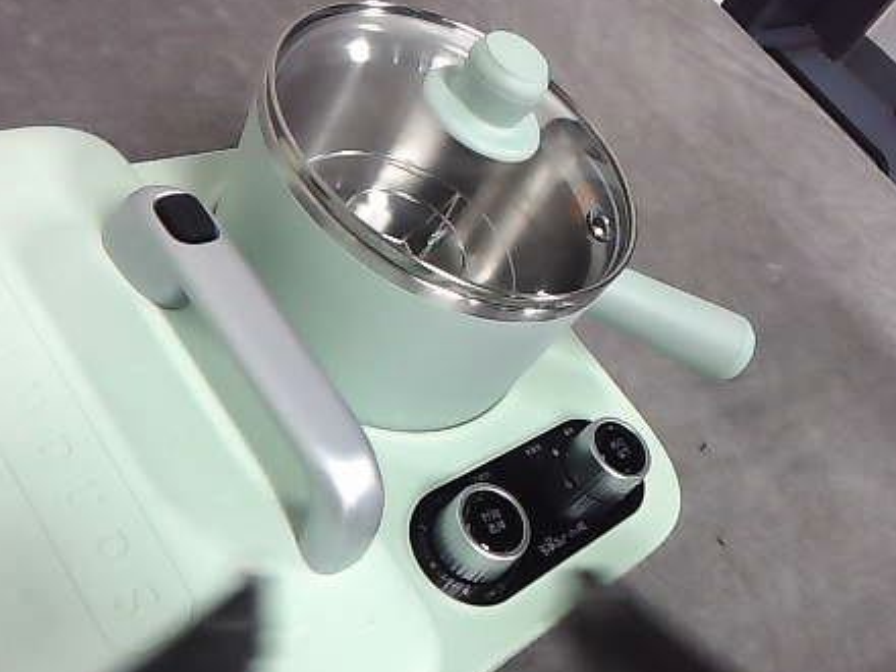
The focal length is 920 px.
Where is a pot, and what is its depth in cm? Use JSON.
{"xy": [387, 253], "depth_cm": 30.5}
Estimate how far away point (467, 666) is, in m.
0.33
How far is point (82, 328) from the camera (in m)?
0.31
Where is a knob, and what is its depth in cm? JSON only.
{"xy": [481, 528], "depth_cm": 34.5}
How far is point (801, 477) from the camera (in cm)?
57.0
